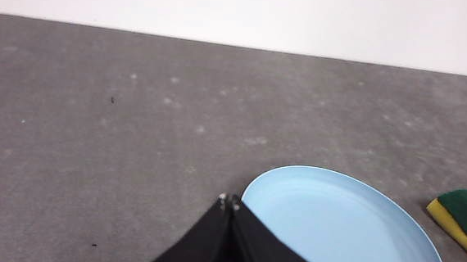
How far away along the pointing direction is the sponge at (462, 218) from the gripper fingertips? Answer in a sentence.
Depth-wise, along the approach, the sponge at (462, 218) lies in front of the fingers by 25.0 centimeters.
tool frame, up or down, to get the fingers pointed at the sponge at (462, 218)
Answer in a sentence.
In the tool frame, the vertical direction toward the sponge at (462, 218) is down.
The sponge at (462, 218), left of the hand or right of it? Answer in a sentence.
Relative to my fingers, the sponge at (462, 218) is on my right.
